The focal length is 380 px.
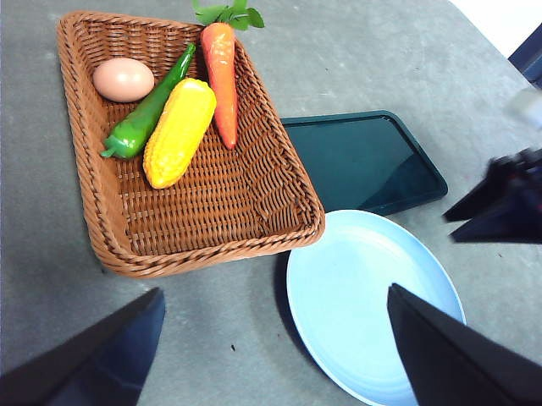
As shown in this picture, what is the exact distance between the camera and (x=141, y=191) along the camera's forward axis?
14.26 inches

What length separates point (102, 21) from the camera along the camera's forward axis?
0.398 metres

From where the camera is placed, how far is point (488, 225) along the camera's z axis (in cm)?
32.6

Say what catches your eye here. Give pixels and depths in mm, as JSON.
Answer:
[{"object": "wicker basket", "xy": [211, 212], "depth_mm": 377}]

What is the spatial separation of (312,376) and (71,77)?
1.109ft

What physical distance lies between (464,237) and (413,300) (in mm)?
265

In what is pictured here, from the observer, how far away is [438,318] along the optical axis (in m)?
0.095

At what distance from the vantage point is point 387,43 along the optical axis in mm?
757

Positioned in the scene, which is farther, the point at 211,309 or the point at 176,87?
the point at 176,87

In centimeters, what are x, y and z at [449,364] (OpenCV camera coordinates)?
(3.8, 3.5, 8.5)

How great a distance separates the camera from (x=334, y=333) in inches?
14.26

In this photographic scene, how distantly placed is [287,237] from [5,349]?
0.722 feet

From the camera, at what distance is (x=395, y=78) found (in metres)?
0.690

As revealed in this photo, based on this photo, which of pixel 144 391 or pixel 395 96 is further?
pixel 395 96

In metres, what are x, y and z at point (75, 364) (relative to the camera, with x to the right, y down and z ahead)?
(-0.041, 0.033, 0.078)

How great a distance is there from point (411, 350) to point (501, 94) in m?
0.890

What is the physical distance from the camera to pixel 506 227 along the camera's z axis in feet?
1.046

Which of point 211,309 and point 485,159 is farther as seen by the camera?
point 485,159
